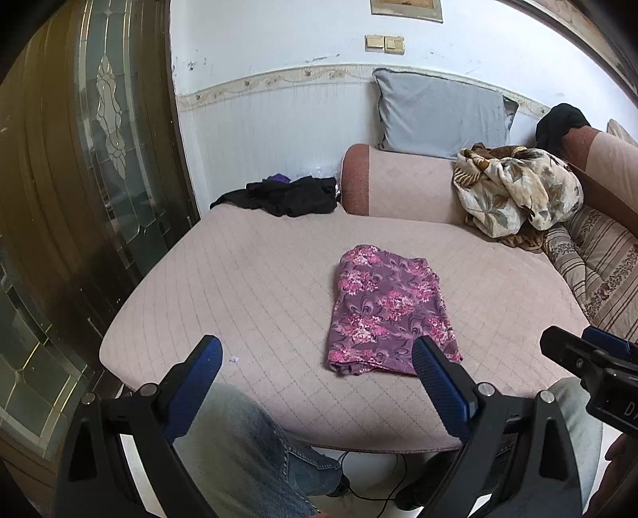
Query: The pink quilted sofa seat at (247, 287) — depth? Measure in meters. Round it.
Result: 0.55 meters.
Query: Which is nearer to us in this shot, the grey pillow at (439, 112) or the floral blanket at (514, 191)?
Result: The floral blanket.
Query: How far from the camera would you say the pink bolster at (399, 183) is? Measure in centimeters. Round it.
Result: 81 centimeters.
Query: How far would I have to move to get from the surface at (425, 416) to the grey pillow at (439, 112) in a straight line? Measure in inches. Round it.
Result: 40 inches.
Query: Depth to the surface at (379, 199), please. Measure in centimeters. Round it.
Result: 84 centimeters.
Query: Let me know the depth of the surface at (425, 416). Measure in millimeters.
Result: 292 millimeters.
